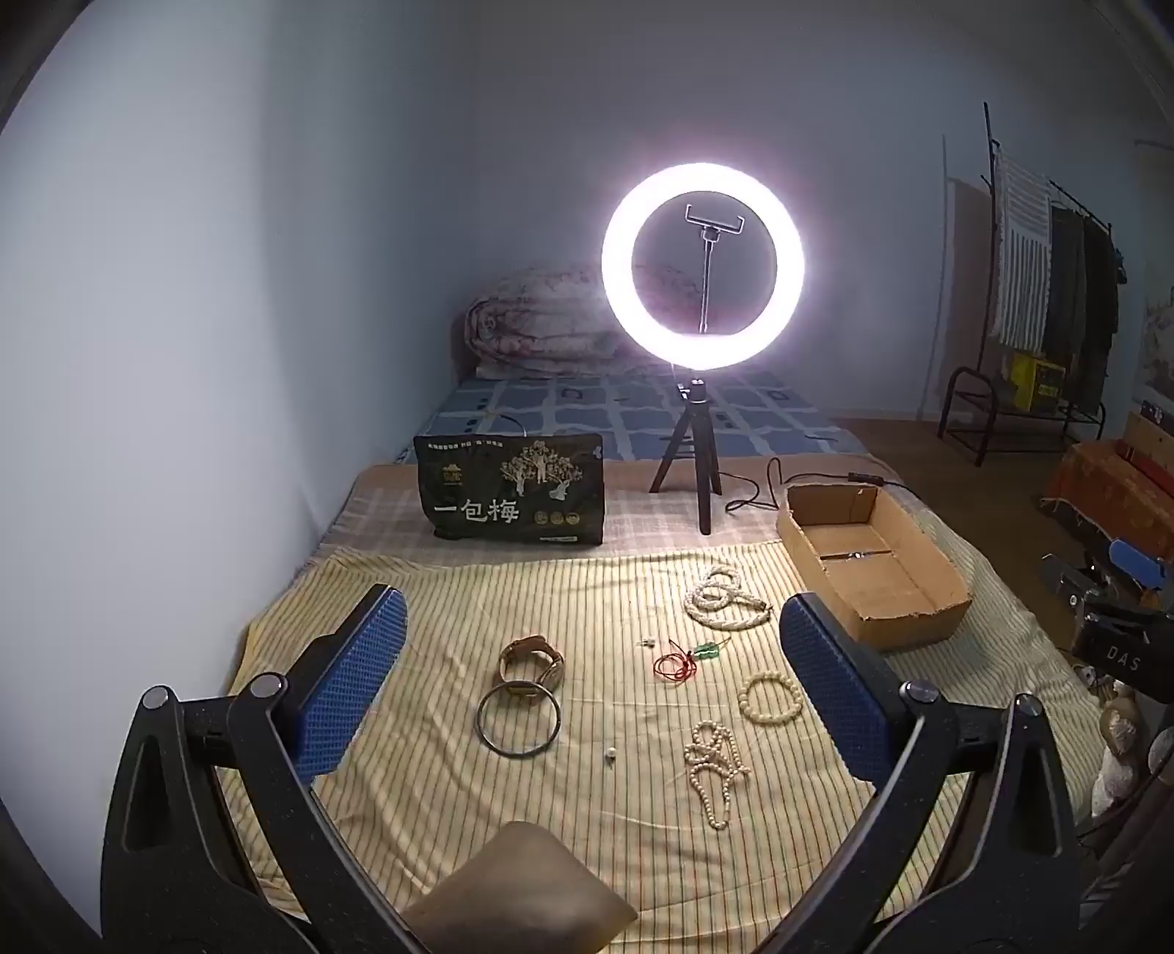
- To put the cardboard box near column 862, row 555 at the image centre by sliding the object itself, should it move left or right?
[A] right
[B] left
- B
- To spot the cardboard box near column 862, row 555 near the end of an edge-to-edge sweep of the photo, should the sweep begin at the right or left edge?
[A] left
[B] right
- A
